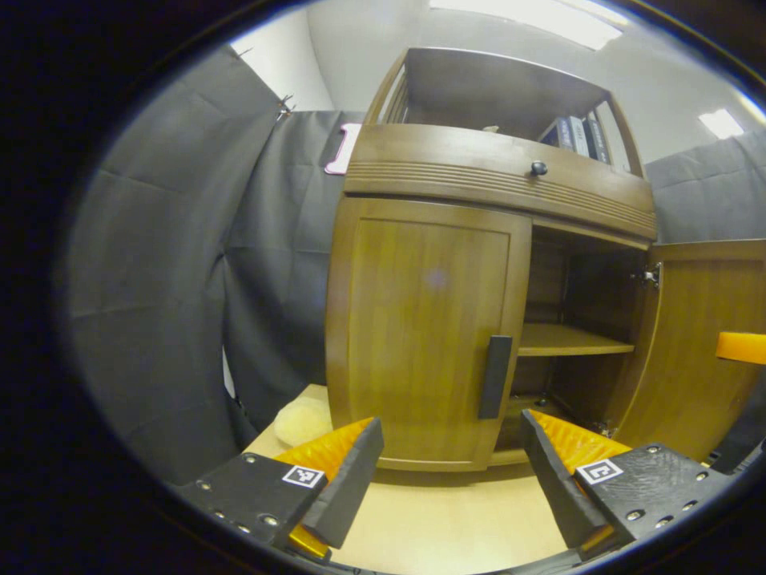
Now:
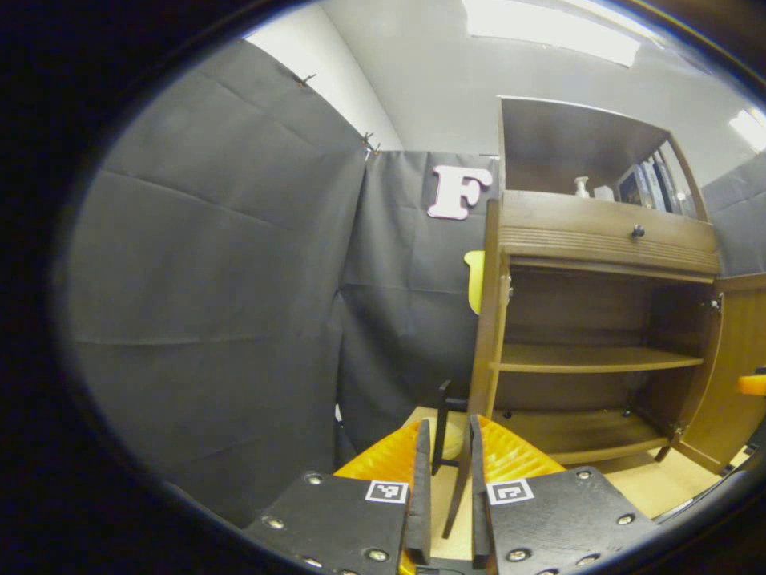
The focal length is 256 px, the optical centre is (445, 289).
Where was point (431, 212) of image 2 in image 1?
[328, 168]
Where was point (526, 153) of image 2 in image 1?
[432, 101]
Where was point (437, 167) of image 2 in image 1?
[346, 124]
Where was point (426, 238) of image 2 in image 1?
[318, 196]
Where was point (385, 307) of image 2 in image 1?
[268, 272]
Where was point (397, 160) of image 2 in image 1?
[307, 120]
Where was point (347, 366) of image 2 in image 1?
[235, 336]
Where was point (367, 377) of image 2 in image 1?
[254, 348]
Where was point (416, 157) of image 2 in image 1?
[327, 116]
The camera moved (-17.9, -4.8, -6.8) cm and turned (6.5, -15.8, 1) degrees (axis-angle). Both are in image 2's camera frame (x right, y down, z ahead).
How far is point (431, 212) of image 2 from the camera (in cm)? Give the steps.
Match in image 1: (328, 168)
Lens distortion: too large to triangulate
Estimated depth ≈ 110.6 cm
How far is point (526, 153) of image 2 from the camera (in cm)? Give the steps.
Match in image 1: (432, 101)
Lens distortion: too large to triangulate
Estimated depth ≈ 80.0 cm
